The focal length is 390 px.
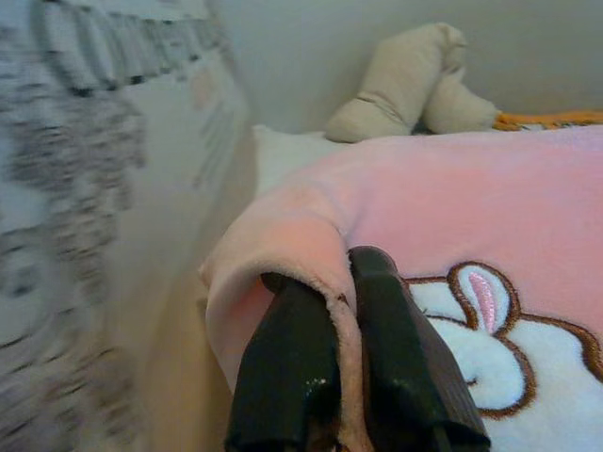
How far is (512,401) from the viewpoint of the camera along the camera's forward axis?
8.0 centimetres

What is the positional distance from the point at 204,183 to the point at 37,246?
312mm

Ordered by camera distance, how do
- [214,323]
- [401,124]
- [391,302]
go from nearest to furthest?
[391,302], [214,323], [401,124]

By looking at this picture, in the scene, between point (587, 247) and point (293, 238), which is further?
point (587, 247)

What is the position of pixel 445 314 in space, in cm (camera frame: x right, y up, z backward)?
(3.4, -2.2, -9.2)

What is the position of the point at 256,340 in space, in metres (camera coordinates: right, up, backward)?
(-0.007, -0.018, -0.060)

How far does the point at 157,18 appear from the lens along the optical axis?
1.472 feet

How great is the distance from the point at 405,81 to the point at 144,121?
2.801ft

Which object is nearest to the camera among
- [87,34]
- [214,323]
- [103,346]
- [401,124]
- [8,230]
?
[214,323]

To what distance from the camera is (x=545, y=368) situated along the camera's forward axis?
0.084 metres

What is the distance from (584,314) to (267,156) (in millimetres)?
869

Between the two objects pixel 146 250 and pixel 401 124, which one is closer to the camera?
pixel 146 250

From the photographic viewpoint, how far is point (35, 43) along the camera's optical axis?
0.211m

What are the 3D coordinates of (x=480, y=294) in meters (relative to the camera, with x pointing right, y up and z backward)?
(0.048, -0.019, -0.105)

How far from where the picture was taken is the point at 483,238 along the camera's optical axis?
118 millimetres

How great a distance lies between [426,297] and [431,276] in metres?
0.012

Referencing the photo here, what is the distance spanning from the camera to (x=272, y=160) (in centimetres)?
90.6

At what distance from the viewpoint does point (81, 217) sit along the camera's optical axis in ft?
0.723

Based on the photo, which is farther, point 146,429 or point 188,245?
point 188,245

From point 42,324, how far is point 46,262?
0.098 feet

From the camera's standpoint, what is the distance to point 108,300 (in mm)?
234

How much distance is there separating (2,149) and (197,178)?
28.7 centimetres

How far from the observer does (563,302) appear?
9.7cm
